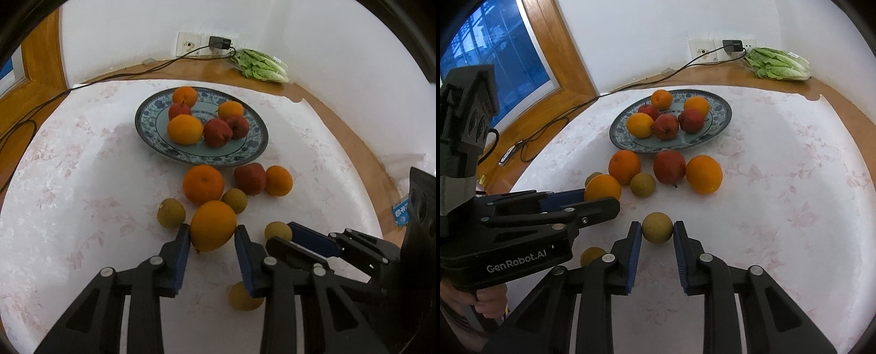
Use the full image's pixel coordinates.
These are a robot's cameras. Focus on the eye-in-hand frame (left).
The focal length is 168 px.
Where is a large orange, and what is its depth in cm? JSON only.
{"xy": [213, 226], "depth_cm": 10.7}
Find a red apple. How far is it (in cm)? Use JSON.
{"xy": [249, 178], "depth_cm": 15.2}
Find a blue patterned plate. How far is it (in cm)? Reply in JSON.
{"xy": [252, 152], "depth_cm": 19.0}
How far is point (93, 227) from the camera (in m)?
0.118
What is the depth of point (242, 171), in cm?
15.6
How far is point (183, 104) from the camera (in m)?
0.184
